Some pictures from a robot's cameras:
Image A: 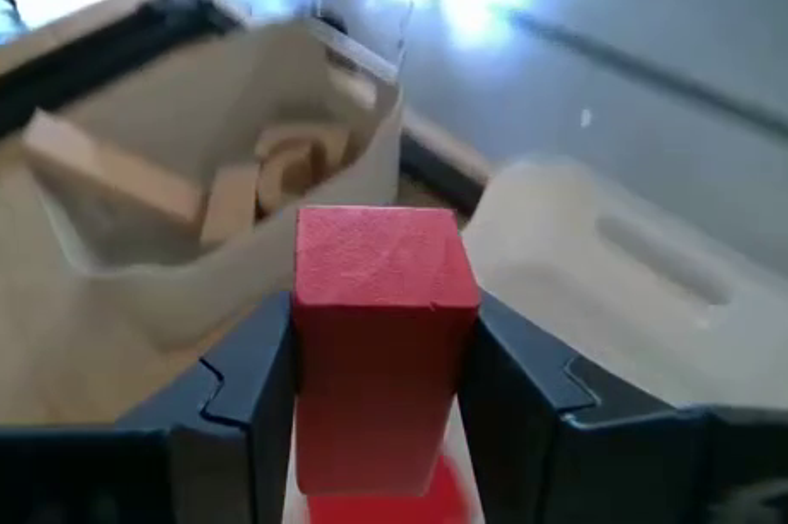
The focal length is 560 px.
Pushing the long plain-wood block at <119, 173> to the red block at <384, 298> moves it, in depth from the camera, closer
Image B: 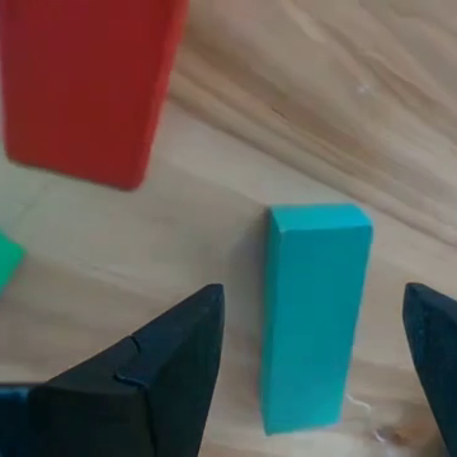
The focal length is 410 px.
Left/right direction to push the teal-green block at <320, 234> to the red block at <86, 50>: left.
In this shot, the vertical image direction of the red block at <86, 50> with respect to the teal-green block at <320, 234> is up.
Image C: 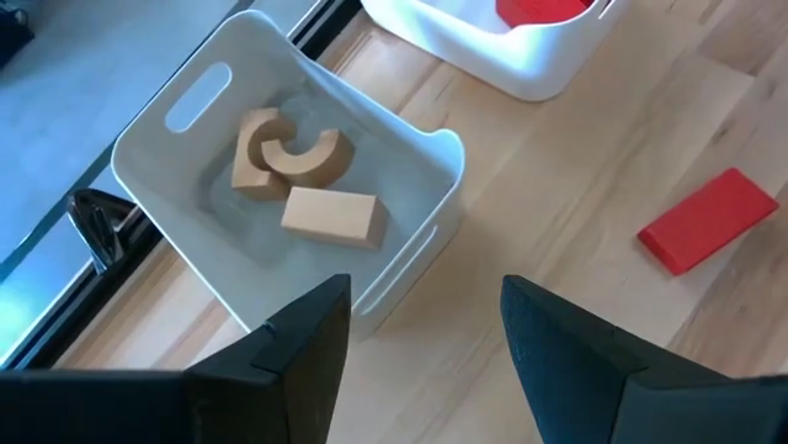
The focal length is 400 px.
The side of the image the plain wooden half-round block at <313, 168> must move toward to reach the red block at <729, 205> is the right.
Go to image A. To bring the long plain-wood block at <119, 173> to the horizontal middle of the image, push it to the right.
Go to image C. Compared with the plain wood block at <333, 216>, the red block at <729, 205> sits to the right in the photo.
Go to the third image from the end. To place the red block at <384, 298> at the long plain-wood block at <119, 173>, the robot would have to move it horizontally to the left in the image.
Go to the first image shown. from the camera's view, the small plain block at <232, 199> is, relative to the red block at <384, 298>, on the left.
